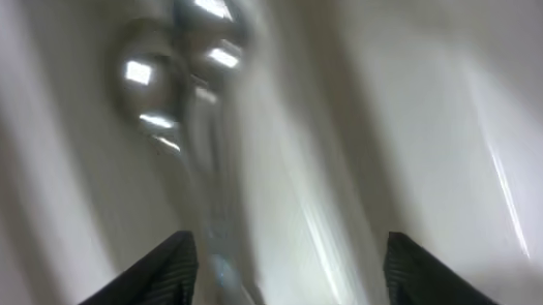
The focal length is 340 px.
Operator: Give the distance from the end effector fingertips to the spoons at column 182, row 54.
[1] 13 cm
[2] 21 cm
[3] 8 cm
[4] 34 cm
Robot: 1
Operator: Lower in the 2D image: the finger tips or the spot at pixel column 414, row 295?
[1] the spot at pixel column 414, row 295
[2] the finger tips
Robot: 1
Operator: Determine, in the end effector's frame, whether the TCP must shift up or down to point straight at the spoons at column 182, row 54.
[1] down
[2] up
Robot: 2
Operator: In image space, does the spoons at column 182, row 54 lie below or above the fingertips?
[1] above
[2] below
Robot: 1
